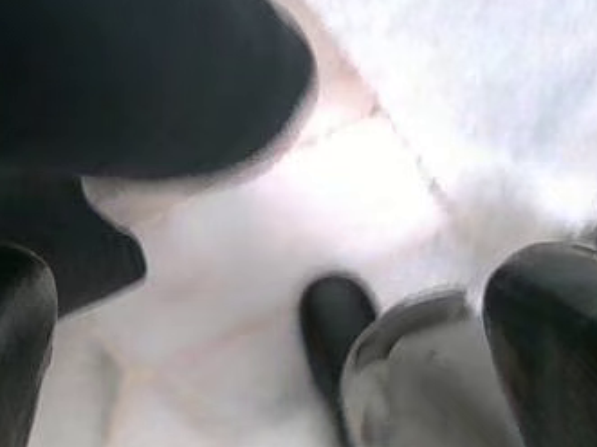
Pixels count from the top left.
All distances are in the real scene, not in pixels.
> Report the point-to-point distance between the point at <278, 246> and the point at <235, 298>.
I'd say 5.8 centimeters.
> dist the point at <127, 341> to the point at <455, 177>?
That's roughly 31.4 centimeters.
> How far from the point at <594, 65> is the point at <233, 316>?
Roughly 37.6 centimeters.
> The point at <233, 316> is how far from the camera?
Around 61.8 centimeters.
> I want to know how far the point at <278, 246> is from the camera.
Roughly 62.2 centimeters.
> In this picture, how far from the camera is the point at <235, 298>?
I'd say 61.8 centimeters.
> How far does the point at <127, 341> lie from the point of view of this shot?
Approximately 60.8 centimeters.
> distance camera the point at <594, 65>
About 65.3 centimeters.
